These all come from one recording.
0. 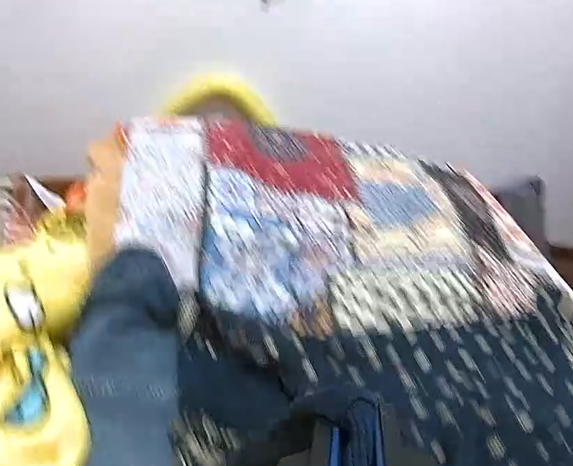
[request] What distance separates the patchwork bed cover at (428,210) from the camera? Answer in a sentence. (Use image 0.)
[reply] The picture puts the patchwork bed cover at (428,210) at a depth of 624 millimetres.
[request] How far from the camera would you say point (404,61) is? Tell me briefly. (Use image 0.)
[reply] The picture puts point (404,61) at a depth of 1338 millimetres.
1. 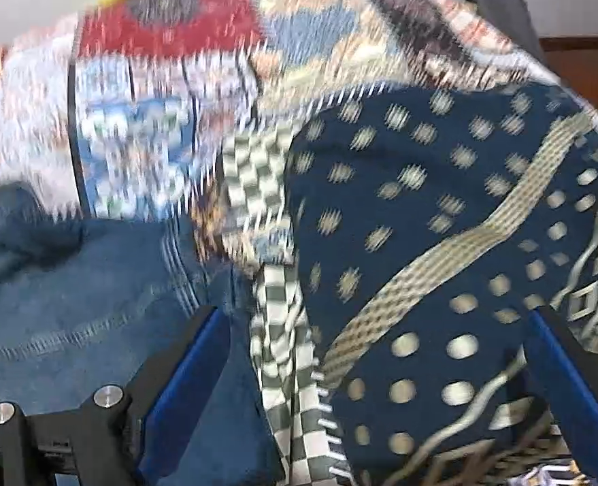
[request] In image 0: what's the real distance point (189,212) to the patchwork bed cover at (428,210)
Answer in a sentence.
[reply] The real-world distance between point (189,212) and the patchwork bed cover at (428,210) is approximately 350 millimetres.
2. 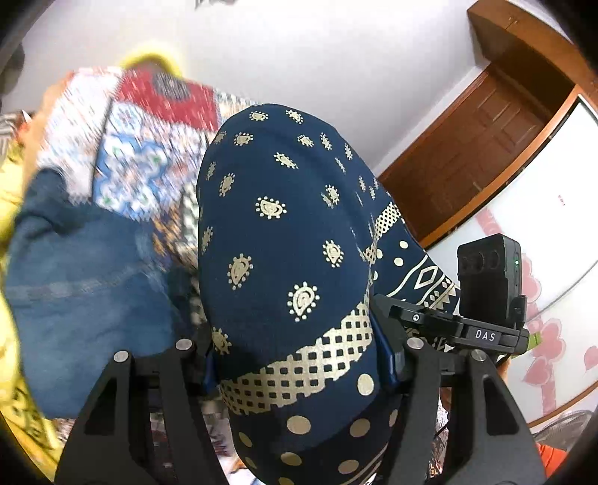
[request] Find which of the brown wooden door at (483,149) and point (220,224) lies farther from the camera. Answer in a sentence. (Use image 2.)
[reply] Depth comparison of the brown wooden door at (483,149) and point (220,224): the farther is the brown wooden door at (483,149).
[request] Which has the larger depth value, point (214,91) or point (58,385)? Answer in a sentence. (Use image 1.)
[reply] Of point (214,91) and point (58,385), the one sitting further away is point (214,91).
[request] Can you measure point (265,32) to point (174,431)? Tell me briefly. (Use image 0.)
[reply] The distance separating point (265,32) and point (174,431) is roughly 1216 millimetres.
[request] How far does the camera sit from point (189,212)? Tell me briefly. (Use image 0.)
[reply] The picture puts point (189,212) at a depth of 494 millimetres.
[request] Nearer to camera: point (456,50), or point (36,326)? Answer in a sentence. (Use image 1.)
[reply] Of point (456,50) and point (36,326), nearest the camera position is point (36,326).
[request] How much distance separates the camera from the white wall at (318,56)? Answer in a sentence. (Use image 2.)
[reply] The camera sees the white wall at (318,56) at a depth of 999 millimetres.
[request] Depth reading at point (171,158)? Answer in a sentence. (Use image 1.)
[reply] Seen from the camera, point (171,158) lies at a depth of 401 millimetres.
